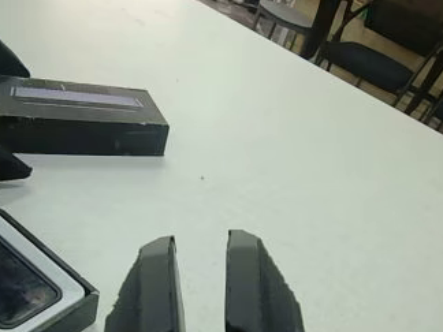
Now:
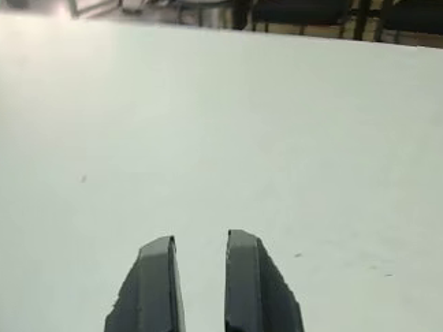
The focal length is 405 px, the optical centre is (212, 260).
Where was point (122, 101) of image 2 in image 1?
[239, 111]
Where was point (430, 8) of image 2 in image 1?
out of view
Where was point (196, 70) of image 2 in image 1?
[308, 106]
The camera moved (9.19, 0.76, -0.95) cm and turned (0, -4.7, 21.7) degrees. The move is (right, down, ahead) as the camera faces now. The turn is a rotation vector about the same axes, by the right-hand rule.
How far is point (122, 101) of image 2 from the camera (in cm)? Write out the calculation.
Match in image 1: (239, 111)
Lens distortion: small
With the camera's turn undone = (239, 111) rotated by (0, 4.7, -21.7) degrees = (214, 105)
Shift in x = 214 − 122 = 92 px
Pixels from centre = 214 − 212 = 2 px
Depth = (focal length × move right − pixels from centre × move ahead) ÷ shift = (405 × 9.19 − 2 × (-0.95)) ÷ 92 = (3721.95 − (-1.9)) ÷ 92 = 3723.85 ÷ 92 = 40.5 cm
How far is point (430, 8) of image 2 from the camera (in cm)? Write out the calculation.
Match in image 1: out of view, so can't triangulate
Depth by eye ≈ 192.0 cm
